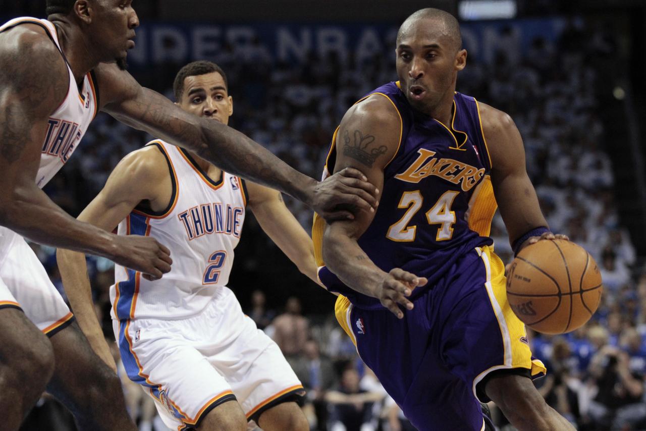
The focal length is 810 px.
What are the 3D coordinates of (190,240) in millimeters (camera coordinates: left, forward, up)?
(766, 4676, -147)

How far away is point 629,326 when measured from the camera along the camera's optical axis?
11.3m

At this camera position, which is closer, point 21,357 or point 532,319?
point 21,357

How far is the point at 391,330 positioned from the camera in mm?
4316

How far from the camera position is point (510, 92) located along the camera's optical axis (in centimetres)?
1873

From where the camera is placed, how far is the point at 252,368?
462cm

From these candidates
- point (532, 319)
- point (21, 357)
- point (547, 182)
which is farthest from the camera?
point (547, 182)

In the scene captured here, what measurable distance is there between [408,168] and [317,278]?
3.45 ft

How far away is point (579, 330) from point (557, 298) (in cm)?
818

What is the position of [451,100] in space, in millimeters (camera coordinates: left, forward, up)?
(-689, 4340, 614)

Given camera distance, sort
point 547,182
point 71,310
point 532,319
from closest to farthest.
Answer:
1. point 532,319
2. point 71,310
3. point 547,182

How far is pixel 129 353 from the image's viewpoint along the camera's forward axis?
456cm

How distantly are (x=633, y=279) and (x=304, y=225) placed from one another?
5663 mm

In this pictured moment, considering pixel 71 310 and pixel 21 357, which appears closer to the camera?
pixel 21 357

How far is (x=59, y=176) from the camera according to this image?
14.2m

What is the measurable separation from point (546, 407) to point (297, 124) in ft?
46.8

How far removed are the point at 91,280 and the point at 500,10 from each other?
15.3 m

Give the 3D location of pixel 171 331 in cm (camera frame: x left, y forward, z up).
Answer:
(85, 454, -65)

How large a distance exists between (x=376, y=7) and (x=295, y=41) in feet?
8.28

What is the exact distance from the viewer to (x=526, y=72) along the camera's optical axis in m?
19.2

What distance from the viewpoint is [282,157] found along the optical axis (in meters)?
16.0

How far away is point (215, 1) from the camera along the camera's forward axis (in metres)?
20.2

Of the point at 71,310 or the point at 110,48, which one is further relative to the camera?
the point at 71,310
